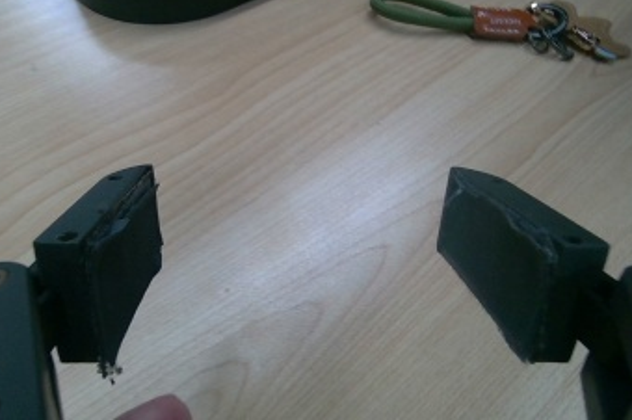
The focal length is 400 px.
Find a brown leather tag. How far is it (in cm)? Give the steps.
Pixel: (502, 25)
Edges: (474, 22), (533, 25)
Apparent size = sqrt((533 - 474)^2 + (25 - 22)^2) = 59 px
True size: about 3.7 cm
Depth = focal length * true size / apparent size = 400 * 3.7 / 59 = 25.1 cm
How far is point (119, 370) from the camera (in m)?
0.14
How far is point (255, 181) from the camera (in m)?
0.19
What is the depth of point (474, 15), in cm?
24.7
